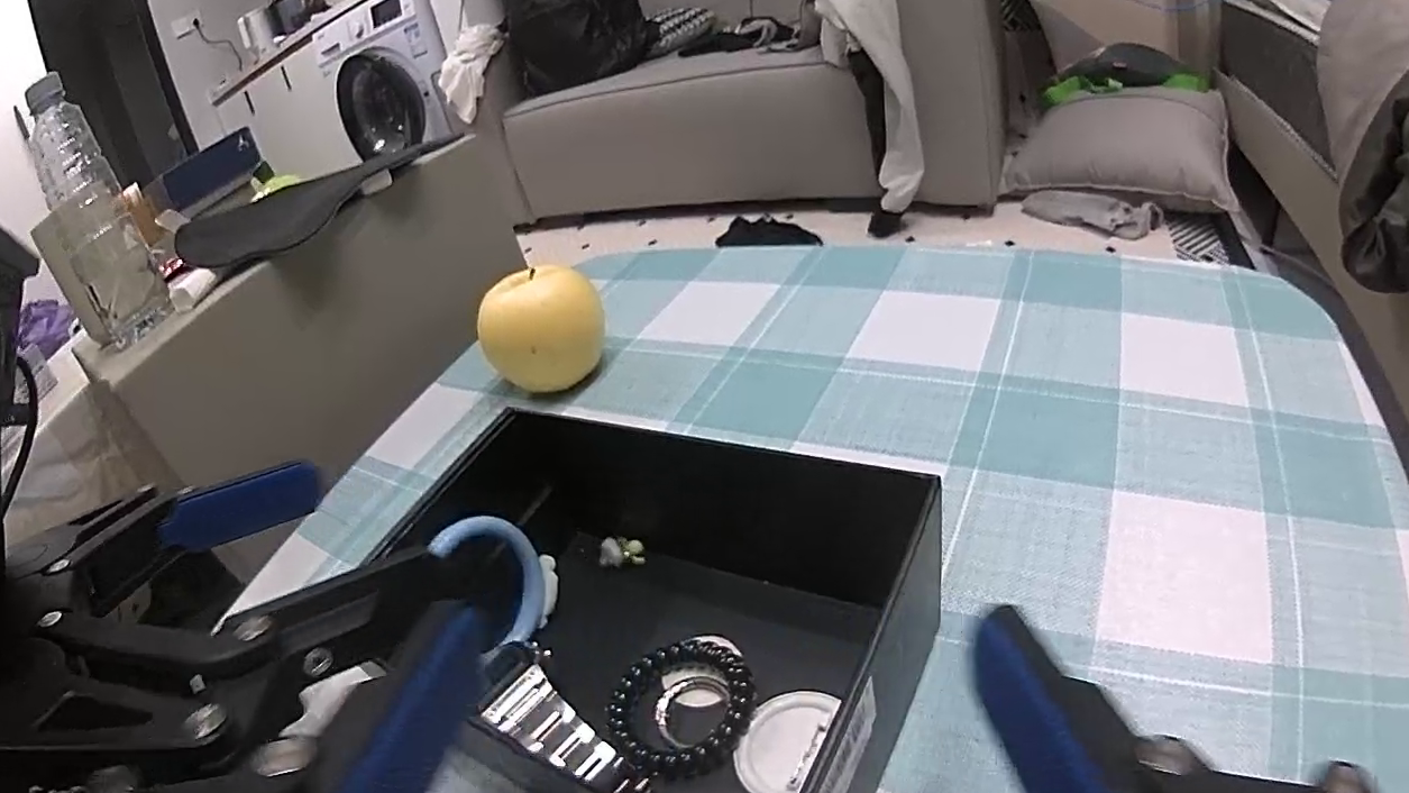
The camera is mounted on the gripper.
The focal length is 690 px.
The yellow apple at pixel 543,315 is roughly 2.9 inches across.
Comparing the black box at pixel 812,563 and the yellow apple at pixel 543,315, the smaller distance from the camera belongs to the black box.
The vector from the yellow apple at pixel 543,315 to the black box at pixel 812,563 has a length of 8.4 inches.
